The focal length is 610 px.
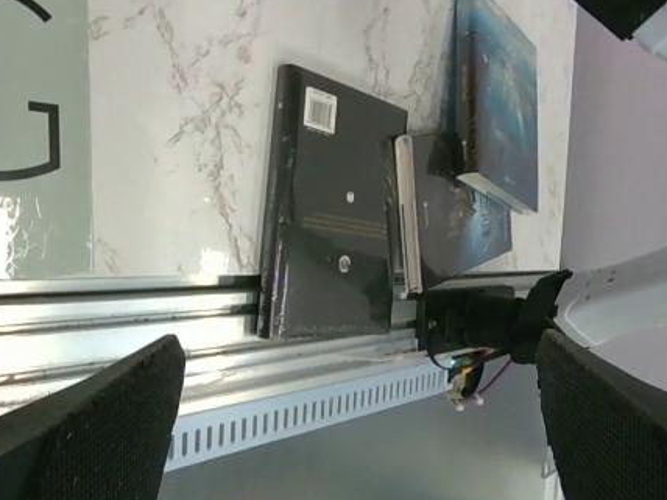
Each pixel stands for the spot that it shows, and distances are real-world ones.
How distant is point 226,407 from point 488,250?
36.3 centimetres

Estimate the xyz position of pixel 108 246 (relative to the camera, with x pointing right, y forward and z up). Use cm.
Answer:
(-14.6, 40.4, 0.2)

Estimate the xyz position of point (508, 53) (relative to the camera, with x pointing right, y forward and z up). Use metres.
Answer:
(0.198, 0.687, 0.222)

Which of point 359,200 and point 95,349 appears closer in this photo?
point 95,349

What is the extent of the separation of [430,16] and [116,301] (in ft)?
1.42

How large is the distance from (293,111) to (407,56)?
183mm

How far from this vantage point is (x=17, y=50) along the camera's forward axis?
34.1 centimetres

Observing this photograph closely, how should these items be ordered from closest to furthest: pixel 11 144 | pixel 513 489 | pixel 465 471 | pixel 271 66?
pixel 11 144 < pixel 271 66 < pixel 465 471 < pixel 513 489

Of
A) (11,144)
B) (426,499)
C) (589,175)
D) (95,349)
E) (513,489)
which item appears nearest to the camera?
(11,144)

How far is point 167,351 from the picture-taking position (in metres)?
0.14

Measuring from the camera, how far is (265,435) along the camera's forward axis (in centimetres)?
50.5

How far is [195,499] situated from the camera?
0.46m

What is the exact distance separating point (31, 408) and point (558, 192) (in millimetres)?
880

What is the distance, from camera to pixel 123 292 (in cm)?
41.4

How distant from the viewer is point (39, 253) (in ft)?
1.17

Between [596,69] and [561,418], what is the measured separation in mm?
905

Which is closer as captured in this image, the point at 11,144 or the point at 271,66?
the point at 11,144

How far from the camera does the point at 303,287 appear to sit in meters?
0.50

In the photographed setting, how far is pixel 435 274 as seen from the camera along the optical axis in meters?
0.61

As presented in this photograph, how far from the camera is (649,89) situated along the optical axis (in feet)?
2.79

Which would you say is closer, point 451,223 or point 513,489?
point 451,223

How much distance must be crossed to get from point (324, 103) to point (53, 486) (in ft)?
1.48

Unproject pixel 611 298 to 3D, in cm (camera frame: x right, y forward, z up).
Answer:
(24.3, 52.0, -4.2)
